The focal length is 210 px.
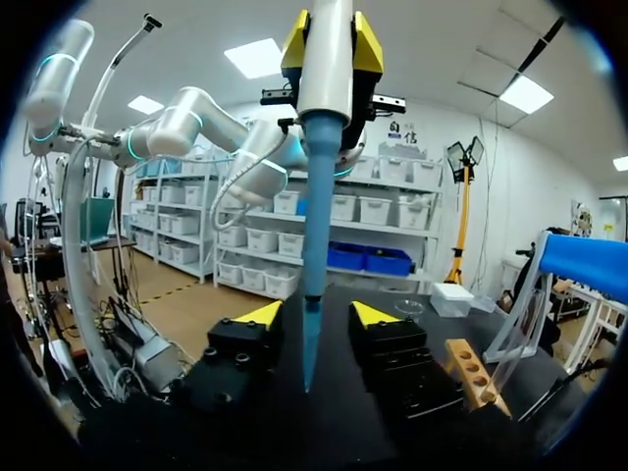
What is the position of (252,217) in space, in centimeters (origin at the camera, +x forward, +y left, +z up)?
(258.6, 84.5, 15.2)

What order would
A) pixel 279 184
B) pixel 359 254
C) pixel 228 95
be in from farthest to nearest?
pixel 228 95 > pixel 359 254 > pixel 279 184

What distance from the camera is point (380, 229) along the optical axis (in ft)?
5.901

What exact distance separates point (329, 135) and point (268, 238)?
2040 mm

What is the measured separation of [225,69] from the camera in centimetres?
177.6

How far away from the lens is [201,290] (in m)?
2.028

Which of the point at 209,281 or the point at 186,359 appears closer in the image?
the point at 186,359

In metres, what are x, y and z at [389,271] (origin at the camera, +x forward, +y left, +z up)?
(1.729, -0.626, -0.373)

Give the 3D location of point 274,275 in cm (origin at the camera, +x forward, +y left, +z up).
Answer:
(204.5, 44.7, -47.0)

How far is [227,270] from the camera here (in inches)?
84.70

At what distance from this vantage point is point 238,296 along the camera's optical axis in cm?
208.9

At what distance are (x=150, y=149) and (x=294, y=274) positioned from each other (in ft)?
6.218

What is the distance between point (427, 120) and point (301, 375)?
2807 millimetres

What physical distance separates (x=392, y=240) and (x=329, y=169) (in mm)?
2369

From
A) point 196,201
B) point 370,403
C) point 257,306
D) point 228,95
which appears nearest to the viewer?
point 370,403

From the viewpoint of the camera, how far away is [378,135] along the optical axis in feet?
7.378

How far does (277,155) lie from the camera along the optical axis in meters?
0.343

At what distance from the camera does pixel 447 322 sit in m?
0.434

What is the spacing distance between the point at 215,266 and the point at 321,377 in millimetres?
2312

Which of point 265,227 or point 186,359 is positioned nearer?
point 186,359

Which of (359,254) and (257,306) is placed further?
(257,306)

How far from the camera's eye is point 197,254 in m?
2.665

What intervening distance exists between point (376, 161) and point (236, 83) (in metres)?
2.140
